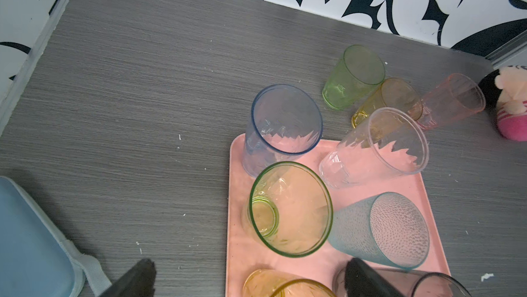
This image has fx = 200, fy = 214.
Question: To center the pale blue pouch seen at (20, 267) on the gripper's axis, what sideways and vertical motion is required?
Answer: In the gripper's own frame, pointing the fingers straight at the pale blue pouch seen at (20, 267) calls for a shift of 24.3 cm left and 10.7 cm down.

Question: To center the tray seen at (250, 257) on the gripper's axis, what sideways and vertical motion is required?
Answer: The alignment correction needed for the tray seen at (250, 257) in the end effector's frame is 0.5 cm right and 16.9 cm down.

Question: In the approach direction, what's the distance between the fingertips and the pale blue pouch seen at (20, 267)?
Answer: 8.3 cm.

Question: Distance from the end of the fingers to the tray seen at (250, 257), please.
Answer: The gap is 22.0 cm.

